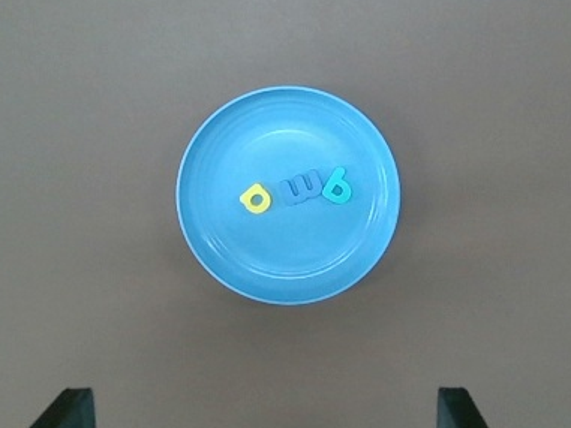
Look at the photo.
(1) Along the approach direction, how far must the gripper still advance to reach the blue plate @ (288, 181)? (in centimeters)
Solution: about 37.1 cm
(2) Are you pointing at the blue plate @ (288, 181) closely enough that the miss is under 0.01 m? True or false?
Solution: false
